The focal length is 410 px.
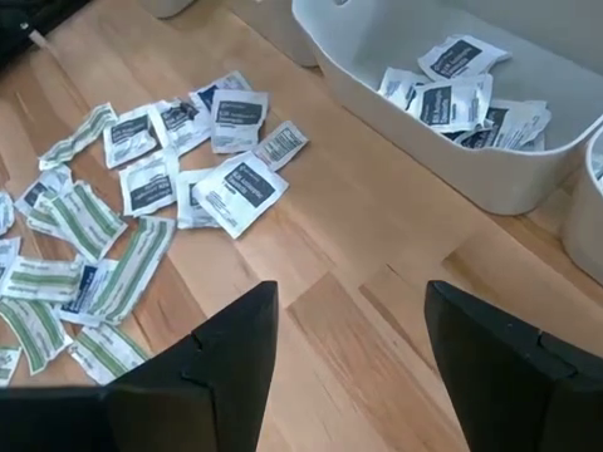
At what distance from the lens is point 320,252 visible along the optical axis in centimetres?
27.1

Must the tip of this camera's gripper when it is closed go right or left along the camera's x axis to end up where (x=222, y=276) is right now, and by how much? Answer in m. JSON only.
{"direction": "left", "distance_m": 0.069}

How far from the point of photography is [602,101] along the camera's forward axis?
0.249 metres

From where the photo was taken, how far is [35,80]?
0.456m

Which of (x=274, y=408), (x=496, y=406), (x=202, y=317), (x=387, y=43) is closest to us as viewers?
(x=496, y=406)

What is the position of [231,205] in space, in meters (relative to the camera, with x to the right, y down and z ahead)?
(-0.050, -0.015, 0.300)

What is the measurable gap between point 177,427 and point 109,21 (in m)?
0.527

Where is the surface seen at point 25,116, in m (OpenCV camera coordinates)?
(-0.288, -0.115, 0.434)

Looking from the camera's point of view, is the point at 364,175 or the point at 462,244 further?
the point at 364,175

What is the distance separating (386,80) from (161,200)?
198mm

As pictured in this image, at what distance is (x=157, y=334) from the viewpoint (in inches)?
11.07

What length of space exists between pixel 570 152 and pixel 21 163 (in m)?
0.453

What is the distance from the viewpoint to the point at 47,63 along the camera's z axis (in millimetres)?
466

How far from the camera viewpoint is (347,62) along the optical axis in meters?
0.319

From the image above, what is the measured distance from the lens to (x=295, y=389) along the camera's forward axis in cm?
23.9

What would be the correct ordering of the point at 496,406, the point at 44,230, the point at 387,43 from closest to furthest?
1. the point at 496,406
2. the point at 387,43
3. the point at 44,230

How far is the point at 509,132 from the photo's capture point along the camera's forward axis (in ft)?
0.814

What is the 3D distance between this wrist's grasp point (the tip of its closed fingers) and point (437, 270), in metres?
0.151

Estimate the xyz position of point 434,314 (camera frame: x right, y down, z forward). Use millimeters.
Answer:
(32, 21, 97)

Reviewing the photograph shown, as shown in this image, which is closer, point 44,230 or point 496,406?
point 496,406

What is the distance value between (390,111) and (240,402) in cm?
21.1

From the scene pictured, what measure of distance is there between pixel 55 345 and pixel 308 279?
0.192 m

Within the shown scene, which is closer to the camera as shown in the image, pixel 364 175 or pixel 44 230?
pixel 364 175

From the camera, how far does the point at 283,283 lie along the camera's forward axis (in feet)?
0.885

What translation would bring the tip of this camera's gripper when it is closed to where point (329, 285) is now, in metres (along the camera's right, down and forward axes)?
(0.003, 0.019, 0.151)

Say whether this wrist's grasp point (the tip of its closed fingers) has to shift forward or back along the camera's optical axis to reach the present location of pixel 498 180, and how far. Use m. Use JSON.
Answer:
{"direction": "forward", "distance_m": 0.095}

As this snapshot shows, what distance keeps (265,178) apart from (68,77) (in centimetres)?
28.9
